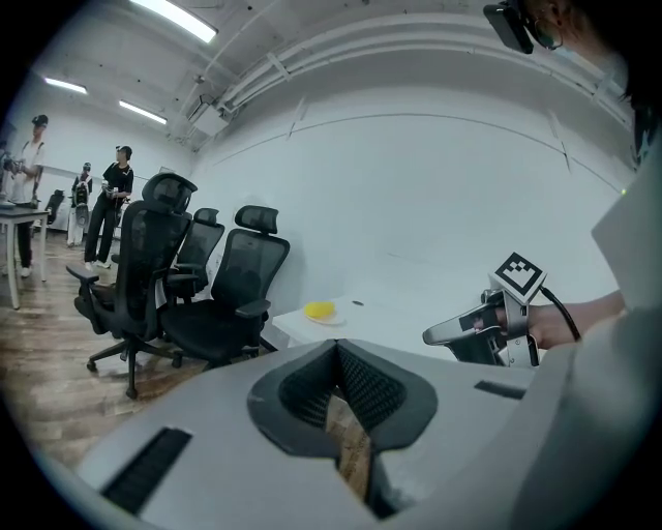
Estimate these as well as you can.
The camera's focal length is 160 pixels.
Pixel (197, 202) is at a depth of 257 centimeters.
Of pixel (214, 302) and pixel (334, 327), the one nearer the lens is pixel (334, 327).
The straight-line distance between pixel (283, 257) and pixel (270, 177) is 100 centimeters.
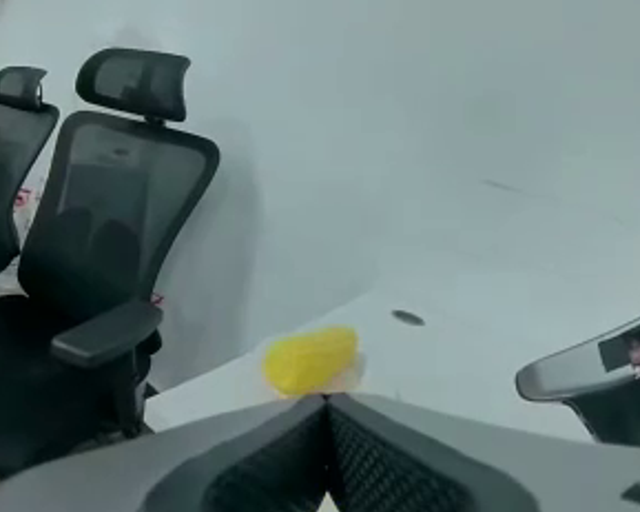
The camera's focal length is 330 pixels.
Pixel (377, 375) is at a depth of 40 centimeters.
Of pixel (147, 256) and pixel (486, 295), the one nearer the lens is pixel (486, 295).
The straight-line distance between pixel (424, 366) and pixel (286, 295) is 52 centimeters.
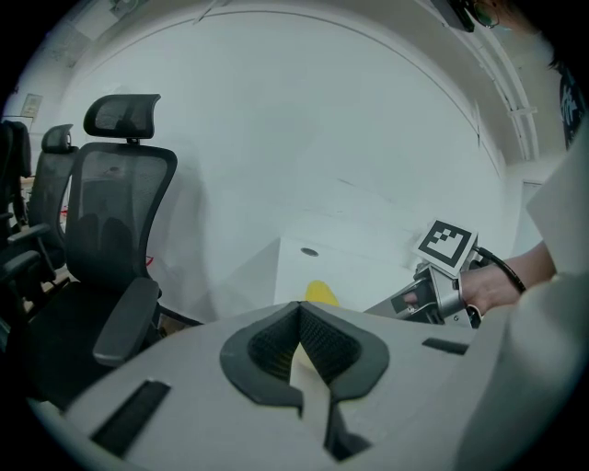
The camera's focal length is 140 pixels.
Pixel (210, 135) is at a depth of 48 centimeters.
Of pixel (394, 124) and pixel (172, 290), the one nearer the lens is pixel (394, 124).
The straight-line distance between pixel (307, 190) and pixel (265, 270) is 42 centimeters.
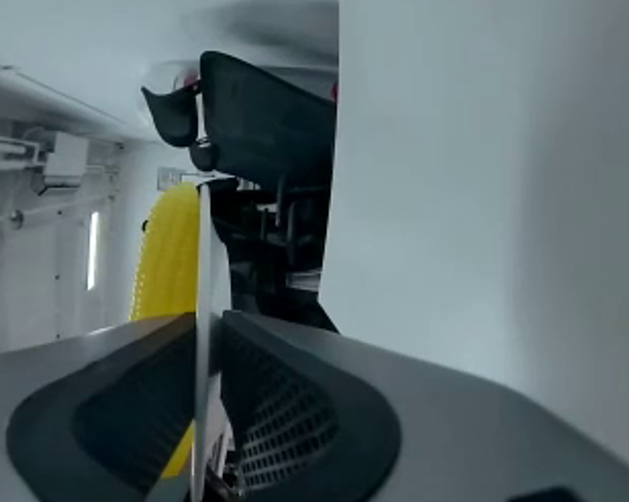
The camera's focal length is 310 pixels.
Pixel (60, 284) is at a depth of 393 centimeters.
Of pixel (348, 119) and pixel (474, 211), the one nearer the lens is pixel (474, 211).
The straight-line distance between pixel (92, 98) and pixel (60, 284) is 372 centimeters.
